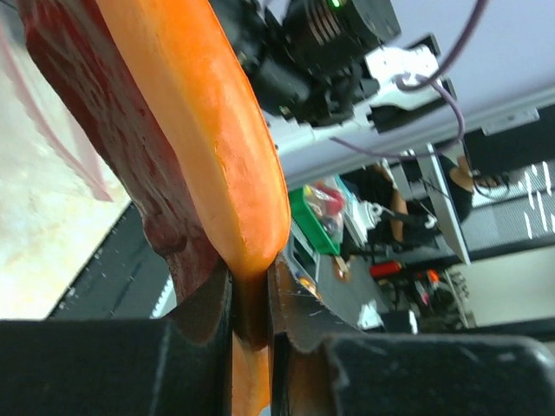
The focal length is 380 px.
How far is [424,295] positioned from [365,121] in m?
5.26

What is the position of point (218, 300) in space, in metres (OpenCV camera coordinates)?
(-0.014, 0.022, 0.088)

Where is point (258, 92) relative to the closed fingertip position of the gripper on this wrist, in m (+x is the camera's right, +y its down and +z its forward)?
(-0.005, -0.106, 0.132)

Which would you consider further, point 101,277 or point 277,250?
point 101,277

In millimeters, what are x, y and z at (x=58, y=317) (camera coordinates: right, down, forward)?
(-240, 120, 393)

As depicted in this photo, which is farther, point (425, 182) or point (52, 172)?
point (425, 182)

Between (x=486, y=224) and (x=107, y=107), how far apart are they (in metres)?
5.04

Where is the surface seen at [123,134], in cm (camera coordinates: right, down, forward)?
(-5.0, -2.4, 11.8)

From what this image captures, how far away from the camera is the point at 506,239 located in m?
4.41

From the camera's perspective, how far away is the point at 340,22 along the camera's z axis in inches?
9.09

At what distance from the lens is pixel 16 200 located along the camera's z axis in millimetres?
387

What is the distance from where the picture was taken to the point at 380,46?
24.6 cm

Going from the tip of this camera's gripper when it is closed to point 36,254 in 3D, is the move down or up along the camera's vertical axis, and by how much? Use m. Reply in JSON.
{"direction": "down", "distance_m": 0.032}

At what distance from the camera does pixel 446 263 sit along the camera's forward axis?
5.13m

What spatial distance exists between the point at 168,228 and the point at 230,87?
0.06m

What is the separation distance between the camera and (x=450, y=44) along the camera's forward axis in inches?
27.08

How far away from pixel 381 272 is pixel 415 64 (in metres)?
5.25

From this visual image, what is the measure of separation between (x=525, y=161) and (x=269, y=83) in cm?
87.6

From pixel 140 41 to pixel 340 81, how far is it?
23.5 cm

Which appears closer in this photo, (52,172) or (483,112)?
(52,172)

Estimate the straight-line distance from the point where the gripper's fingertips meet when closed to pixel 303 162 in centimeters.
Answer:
76.7

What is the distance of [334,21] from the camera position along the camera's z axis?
232mm

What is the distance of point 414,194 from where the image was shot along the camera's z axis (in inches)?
42.15

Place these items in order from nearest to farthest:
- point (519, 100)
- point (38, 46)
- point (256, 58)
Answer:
1. point (38, 46)
2. point (256, 58)
3. point (519, 100)

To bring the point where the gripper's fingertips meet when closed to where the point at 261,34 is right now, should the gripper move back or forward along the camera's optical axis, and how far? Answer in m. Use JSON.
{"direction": "forward", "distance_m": 0.108}

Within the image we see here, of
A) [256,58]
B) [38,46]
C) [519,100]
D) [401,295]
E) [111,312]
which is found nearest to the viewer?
[111,312]

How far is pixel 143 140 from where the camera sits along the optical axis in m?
0.12
